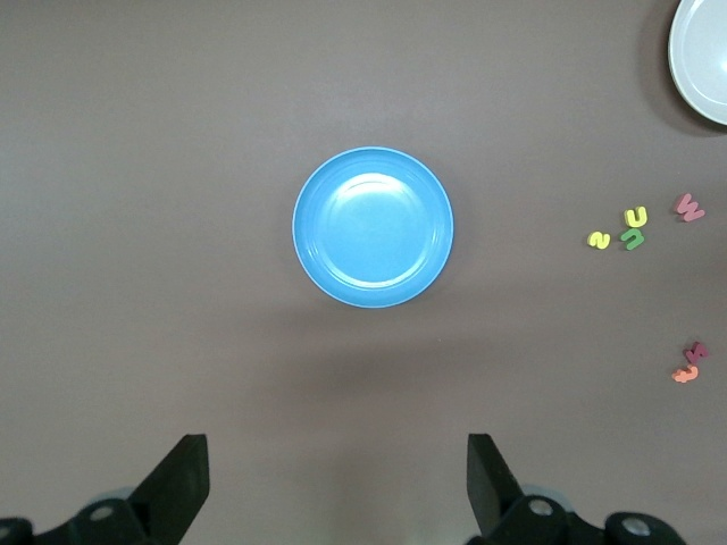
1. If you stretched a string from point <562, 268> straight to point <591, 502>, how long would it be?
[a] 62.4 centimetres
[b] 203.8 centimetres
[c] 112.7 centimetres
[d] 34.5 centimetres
d
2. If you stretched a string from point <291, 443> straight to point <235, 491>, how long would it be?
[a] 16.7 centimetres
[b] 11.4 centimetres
b
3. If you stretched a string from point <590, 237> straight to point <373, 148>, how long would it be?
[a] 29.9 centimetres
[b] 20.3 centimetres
a
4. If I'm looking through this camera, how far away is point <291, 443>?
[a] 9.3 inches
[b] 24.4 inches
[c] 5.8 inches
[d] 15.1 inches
b
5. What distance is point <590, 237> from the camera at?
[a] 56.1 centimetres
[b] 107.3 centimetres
a
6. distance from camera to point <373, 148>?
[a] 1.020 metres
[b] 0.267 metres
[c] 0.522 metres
c
